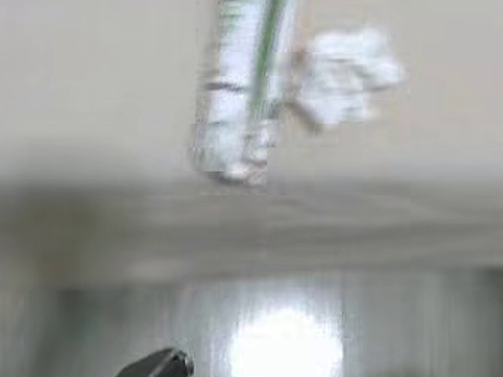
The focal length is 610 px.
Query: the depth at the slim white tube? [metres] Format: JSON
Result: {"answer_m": 0.271}
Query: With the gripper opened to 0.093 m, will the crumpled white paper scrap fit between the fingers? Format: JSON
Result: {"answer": true}
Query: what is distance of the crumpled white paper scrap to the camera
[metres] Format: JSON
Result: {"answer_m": 0.275}
